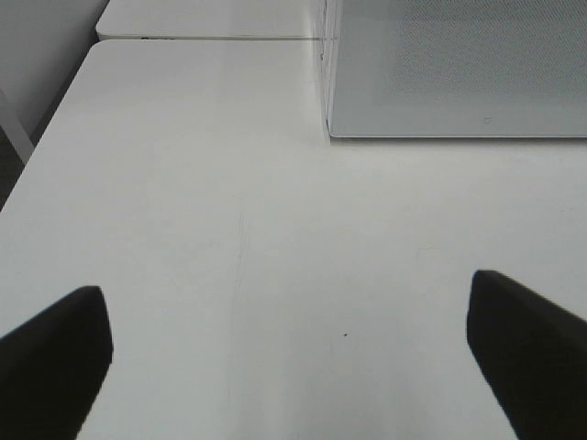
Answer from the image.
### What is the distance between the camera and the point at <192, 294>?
0.404 m or so.

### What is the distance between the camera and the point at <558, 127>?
0.514 m or so.

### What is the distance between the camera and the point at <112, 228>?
0.454 m or so.

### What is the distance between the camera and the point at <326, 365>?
0.361 m or so.

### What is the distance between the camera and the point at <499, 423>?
0.332 m or so.

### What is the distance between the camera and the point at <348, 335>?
0.377 m or so.

